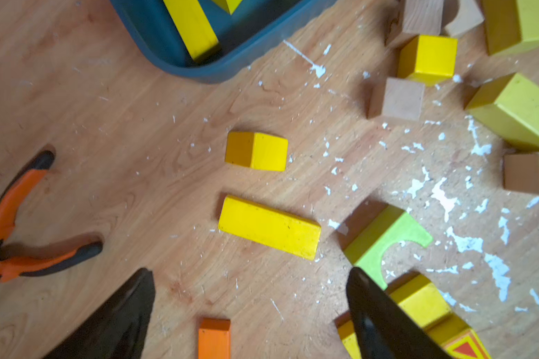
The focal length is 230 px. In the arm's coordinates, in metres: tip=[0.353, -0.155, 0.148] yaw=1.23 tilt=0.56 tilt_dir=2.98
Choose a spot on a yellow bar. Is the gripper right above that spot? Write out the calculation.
Yellow bar: at (287, 232)
Where the gripper would land: (261, 217)
Gap right in the image ~ 0.023 m
Gap up in the image ~ -0.012 m
Image right, in the arm's axes = (cos(yaw), sin(yaw)) = (cos(1.23), sin(1.23)) = (0.334, 0.942)
Image up, in the arm's axes = (-sin(yaw), cos(yaw)) = (-0.942, 0.334)
Move = gap right * image right + gap up * image up = 0.023 * (0.334, 0.942) + (-0.012) * (-0.942, 0.334) = (0.019, 0.018) m
Target = tip + move = (0.353, -0.155) + (0.019, 0.018) = (0.372, -0.137) m
Distance to move = sqrt(0.019**2 + 0.018**2) = 0.026 m
Lined up (within 0.02 m)? 0.026 >= 0.02, so no
